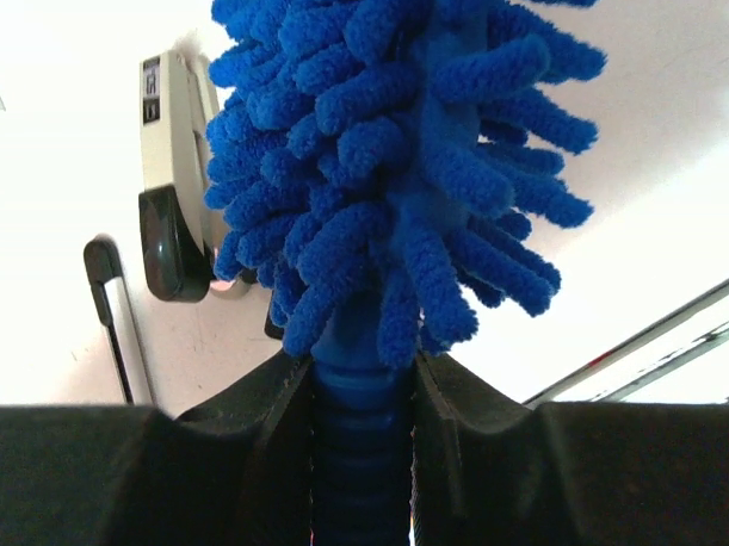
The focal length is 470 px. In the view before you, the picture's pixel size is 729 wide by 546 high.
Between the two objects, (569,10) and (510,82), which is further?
(569,10)

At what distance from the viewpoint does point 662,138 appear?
212mm

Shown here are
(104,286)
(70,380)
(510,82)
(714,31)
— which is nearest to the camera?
(510,82)

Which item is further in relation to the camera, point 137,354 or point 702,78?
point 137,354

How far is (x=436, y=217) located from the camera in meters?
0.090

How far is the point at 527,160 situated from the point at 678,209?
154mm

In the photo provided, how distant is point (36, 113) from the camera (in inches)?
14.12

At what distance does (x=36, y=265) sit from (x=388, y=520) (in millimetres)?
396

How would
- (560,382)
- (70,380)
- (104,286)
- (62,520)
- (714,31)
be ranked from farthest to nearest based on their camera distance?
(70,380) → (104,286) → (560,382) → (714,31) → (62,520)

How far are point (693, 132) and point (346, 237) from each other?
199 millimetres

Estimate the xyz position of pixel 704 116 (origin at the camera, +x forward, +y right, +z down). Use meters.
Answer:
(0.204, 0.151, -0.070)

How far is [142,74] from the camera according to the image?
0.894 ft

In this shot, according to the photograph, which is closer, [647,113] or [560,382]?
[647,113]

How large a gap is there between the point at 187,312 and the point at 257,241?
0.819 feet

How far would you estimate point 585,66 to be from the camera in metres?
0.094

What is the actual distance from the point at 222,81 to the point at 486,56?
0.209 feet

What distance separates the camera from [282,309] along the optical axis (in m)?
0.114

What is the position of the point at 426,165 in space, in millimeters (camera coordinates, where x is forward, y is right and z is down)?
(88, 12, -20)

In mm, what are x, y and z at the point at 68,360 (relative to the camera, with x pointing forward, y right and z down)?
(387, -245, 73)

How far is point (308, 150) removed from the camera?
0.092 m

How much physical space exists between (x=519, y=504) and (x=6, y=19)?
475mm

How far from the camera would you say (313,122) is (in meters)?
0.091

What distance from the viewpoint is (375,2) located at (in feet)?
0.268
